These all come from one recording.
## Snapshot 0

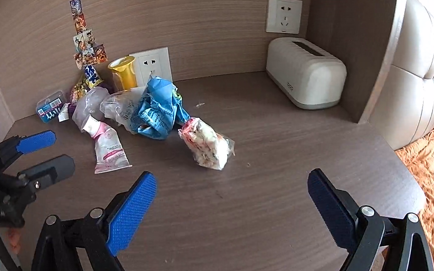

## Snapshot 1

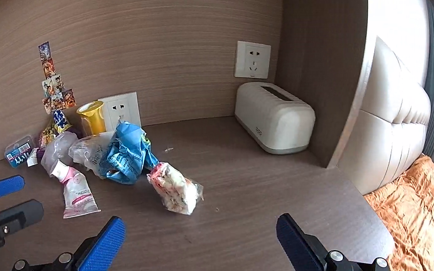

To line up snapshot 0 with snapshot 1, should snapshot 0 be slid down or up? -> down
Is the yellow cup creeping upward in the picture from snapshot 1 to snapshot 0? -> yes
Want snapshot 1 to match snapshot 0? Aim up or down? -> down
